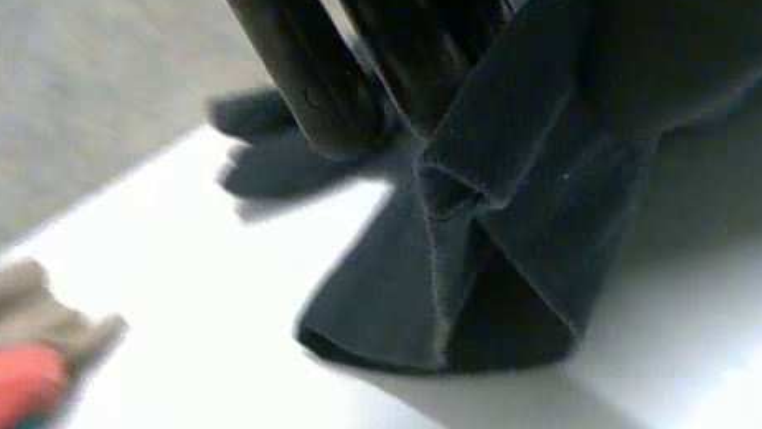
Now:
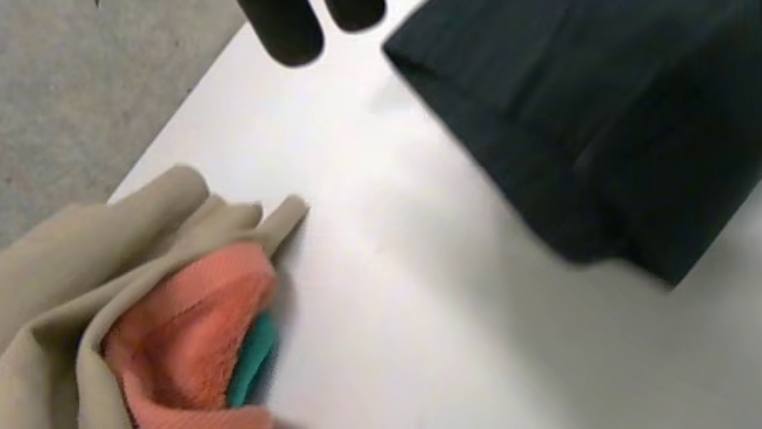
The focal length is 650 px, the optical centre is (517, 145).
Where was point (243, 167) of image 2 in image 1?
[104, 270]
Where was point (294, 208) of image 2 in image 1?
[110, 325]
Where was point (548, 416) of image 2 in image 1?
out of view
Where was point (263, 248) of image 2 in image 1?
[59, 354]
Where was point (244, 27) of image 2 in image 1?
[180, 141]
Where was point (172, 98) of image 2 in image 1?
[89, 184]
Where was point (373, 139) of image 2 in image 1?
[209, 282]
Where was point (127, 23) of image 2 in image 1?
[76, 110]
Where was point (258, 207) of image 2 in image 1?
[75, 315]
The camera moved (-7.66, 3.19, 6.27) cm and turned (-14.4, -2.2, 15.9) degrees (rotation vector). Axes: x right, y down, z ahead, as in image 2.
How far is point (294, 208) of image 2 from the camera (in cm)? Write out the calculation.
Match in image 1: (110, 325)
Lens distortion: small
With the camera's turn undone = (110, 325) rotated by (14.4, 2.2, -15.9) degrees = (202, 250)
Disparity in x = 202 - 294 = -92 px
Pixels from centre = 202 - 517 = -315 px
Depth = (focal length * move right - pixels from centre * move ahead) / disparity = (650 * (-7.66) - (-315) * 6.27) / (-92) = (-4979 - (-1975.05)) / (-92) = -3003.95 / (-92) = 32.7 cm
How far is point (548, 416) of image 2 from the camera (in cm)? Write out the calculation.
Match in image 1: out of view, so can't triangulate
Depth by eye ≈ 20.7 cm
